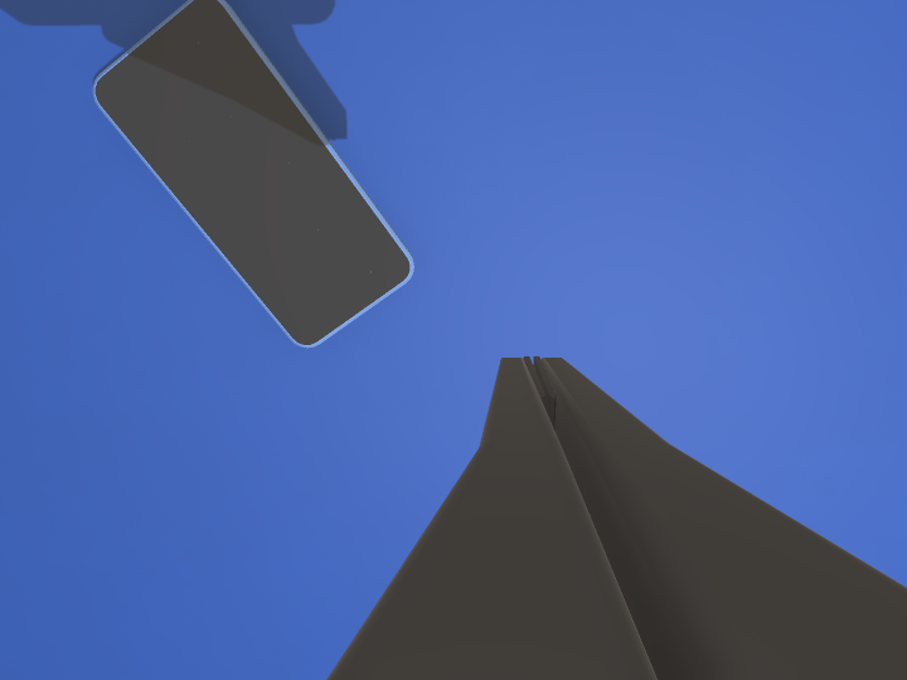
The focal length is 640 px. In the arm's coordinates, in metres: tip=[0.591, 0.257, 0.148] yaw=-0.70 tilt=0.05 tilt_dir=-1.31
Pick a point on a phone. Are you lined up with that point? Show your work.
Phone: pixel (253, 171)
Spot straight below the gripper: (476, 254)
Gap right in the image ≈ -0.109 m
Gap up in the image ≈ 0.042 m
Image right, in the arm's axes = (cos(yaw), sin(yaw)) = (cos(-0.70), sin(-0.70)) = (0.765, -0.644)
Image up, in the arm's axes = (-sin(yaw), cos(yaw)) = (0.644, 0.765)
Move = gap right × image right + gap up × image up = -0.109 × (0.765, -0.644) + 0.042 × (0.644, 0.765) = (-0.056, 0.102) m
New position = tip + move = (0.591, 0.257) + (-0.056, 0.102) = (0.535, 0.359) m
Length of the move = √((-0.056)² + 0.102²) = 0.116 m
Lined up (within 0.02 m)? 0.116 ≥ 0.02, so no
